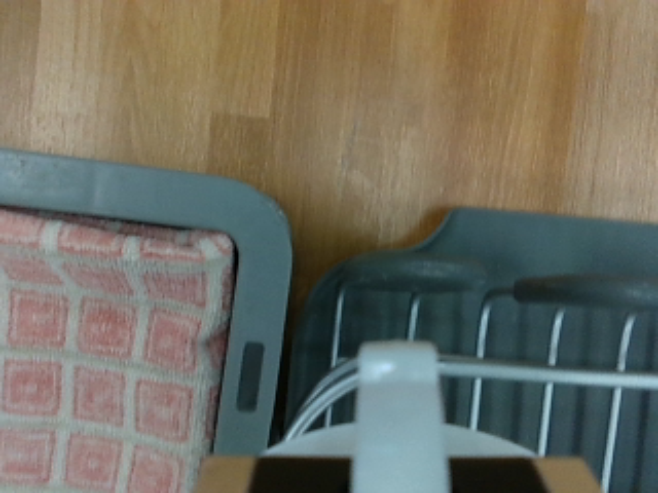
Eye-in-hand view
Compute the depth of the spot at pixel (x=533, y=342) in camera coordinates.
=> 0.291 m
Distance of the spot at pixel (x=362, y=233) relative to the spot at pixel (x=533, y=342)?
=> 0.094 m
i need the depth for the spot at pixel (x=362, y=233)
=> 0.308 m
Depth reading at the spot at pixel (x=545, y=181)?
=> 0.313 m
camera-to-spot at pixel (x=568, y=247) minus camera-to-spot at pixel (x=35, y=459)?
=> 0.090 m
